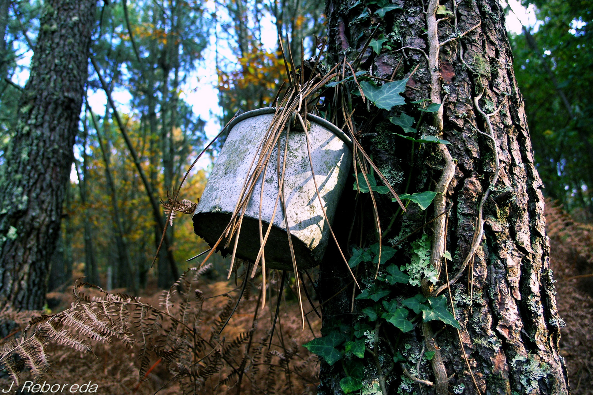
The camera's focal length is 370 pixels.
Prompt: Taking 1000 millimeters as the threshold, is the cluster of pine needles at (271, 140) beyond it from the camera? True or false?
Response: false

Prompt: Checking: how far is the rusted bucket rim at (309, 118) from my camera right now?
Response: about 524 millimeters

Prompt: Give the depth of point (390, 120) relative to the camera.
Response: about 548 millimeters

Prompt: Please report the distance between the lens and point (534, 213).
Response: about 549 millimeters

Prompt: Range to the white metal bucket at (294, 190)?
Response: about 481 millimeters

